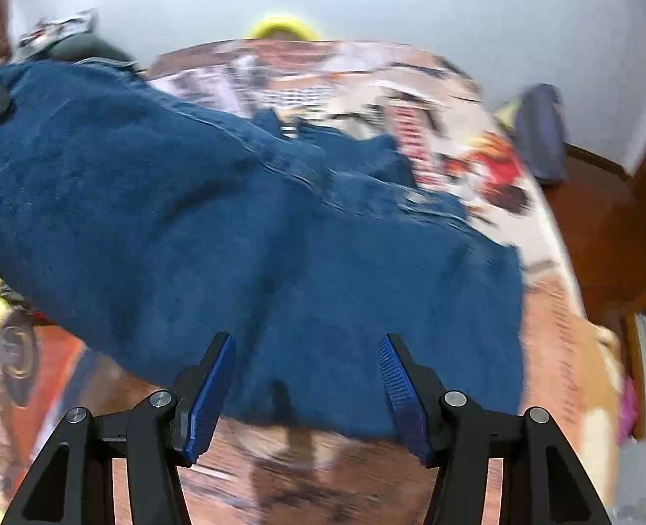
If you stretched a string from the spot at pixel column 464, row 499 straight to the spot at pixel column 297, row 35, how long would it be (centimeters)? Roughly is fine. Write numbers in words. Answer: one hundred forty-three centimetres
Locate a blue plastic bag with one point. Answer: not in view
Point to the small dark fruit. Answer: not in the image
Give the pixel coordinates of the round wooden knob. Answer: not in the image
